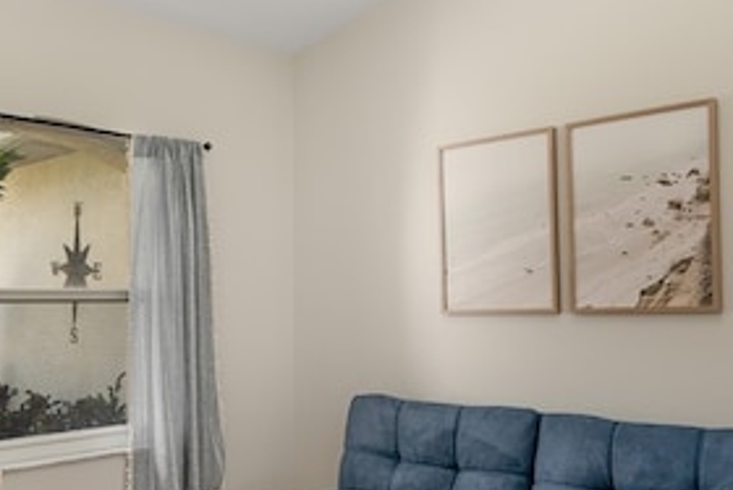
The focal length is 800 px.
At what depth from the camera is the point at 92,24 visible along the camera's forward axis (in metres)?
3.61

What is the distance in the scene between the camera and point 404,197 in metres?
3.97

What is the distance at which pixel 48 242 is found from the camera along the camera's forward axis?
3.49 metres

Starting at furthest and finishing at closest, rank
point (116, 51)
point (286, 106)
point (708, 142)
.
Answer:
point (286, 106) → point (116, 51) → point (708, 142)

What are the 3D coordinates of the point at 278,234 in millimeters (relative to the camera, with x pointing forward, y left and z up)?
(4386, 489, 49)

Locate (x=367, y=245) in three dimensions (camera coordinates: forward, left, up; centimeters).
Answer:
(410, 0, -1)

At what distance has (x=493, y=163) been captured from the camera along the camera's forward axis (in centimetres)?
363

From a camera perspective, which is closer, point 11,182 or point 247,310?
point 11,182

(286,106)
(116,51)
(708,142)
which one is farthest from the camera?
(286,106)

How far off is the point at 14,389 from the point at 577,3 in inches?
113

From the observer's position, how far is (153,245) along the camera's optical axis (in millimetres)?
3666

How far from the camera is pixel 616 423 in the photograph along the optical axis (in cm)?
302

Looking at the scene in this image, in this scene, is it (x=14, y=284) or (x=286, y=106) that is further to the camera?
(x=286, y=106)

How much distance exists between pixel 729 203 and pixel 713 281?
0.29 meters

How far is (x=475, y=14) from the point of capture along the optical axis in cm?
377

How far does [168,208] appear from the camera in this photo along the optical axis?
3.73 metres

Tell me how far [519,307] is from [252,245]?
1.49 metres

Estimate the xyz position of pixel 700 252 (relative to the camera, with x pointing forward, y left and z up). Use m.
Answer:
(3.05, -1.21, -0.04)

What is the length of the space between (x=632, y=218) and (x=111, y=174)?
7.48 feet

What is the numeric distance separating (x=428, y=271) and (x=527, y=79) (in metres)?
0.96

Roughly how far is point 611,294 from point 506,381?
2.02 feet

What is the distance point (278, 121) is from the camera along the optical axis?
14.6 feet
